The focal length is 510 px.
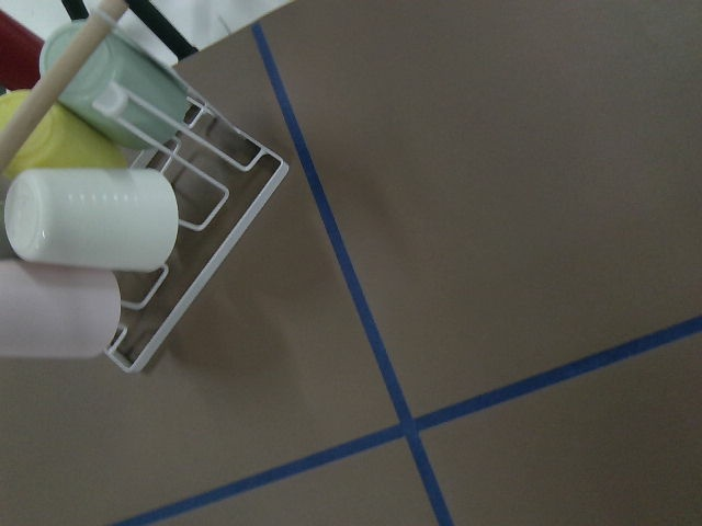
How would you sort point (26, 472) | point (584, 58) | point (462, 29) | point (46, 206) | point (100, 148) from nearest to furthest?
point (46, 206) < point (100, 148) < point (584, 58) < point (462, 29) < point (26, 472)

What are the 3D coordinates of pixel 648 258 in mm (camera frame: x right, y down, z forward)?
(207, -5, 354)

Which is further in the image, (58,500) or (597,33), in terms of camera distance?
(58,500)

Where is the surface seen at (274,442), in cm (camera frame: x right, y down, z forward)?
(-6.0, 13.9, 40.0)

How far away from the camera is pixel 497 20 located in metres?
0.419

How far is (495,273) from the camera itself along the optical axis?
38.0 centimetres

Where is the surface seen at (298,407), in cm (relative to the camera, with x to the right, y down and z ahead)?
(-4.1, 11.2, 40.1)

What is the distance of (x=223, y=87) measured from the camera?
47.9 cm

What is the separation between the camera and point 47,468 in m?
0.451

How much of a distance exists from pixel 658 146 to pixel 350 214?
0.233 m

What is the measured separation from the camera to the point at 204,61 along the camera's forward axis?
1.613ft

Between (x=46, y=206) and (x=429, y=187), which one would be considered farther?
(x=429, y=187)

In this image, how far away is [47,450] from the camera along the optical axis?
1.491 feet

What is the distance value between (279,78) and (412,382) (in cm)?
29.4

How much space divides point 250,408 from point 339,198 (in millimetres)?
186

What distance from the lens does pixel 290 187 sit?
440 mm

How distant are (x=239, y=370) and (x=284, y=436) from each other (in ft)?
0.214

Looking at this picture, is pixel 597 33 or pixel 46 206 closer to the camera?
pixel 46 206

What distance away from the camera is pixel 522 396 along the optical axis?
1.178ft

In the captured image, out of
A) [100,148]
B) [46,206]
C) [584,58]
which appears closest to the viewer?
[46,206]

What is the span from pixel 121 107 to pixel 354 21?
0.225m

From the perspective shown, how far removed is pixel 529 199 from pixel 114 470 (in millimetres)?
407

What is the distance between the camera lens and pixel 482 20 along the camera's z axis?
42.3cm
